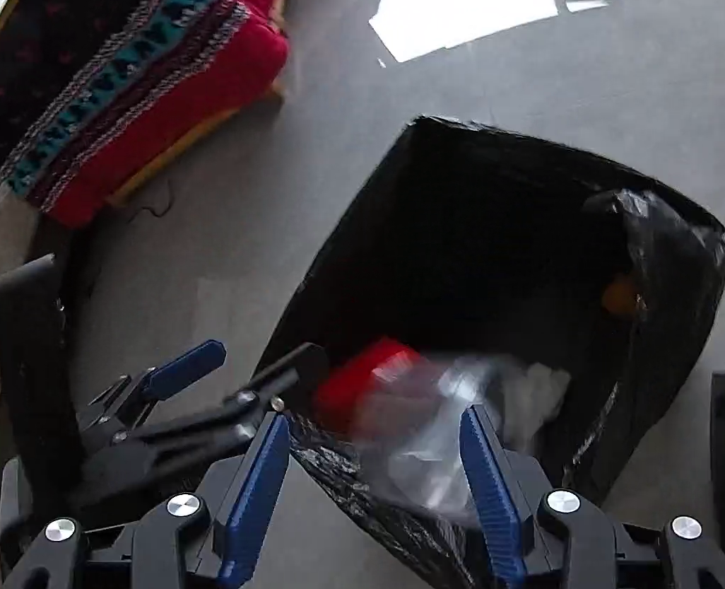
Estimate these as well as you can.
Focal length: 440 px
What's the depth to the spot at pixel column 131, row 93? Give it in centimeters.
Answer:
80.2 centimeters.
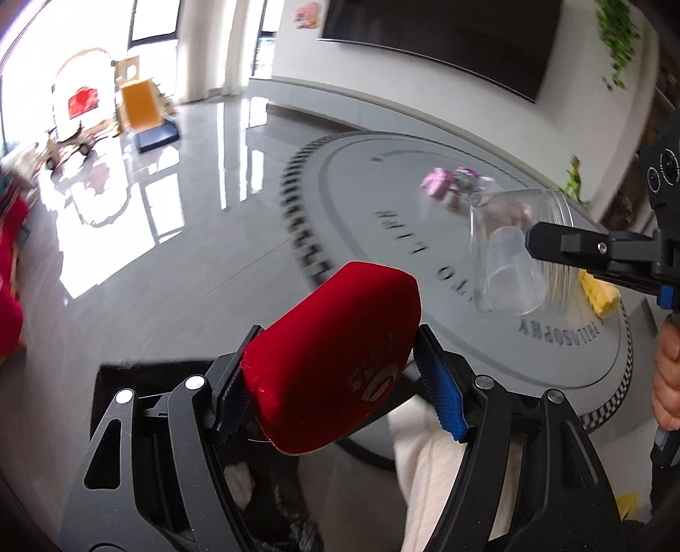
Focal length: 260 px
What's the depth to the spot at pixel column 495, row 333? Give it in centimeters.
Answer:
21.8 centimeters.
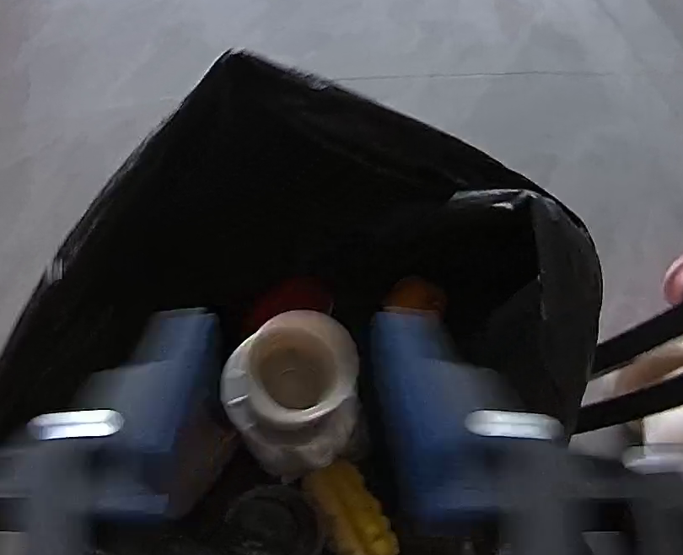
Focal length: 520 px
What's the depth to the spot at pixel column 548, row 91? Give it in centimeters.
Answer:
78.2 centimeters.
